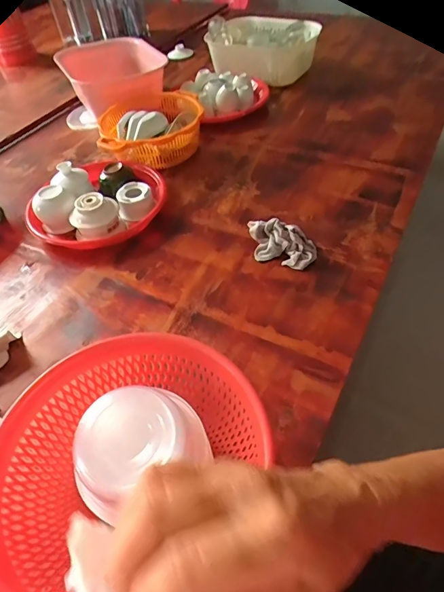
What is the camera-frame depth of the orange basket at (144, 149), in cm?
85.8
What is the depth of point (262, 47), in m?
0.97
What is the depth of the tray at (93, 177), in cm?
72.1
